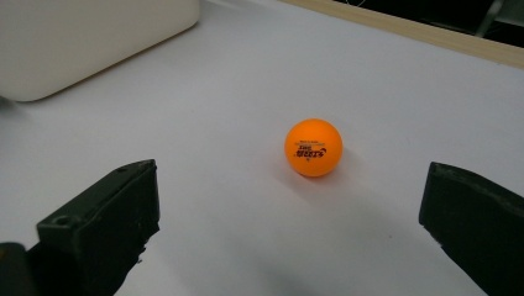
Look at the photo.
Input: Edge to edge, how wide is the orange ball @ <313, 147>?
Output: Approx. 38 mm
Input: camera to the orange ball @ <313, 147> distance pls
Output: Approx. 172 mm
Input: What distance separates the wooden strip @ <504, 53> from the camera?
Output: Approx. 322 mm
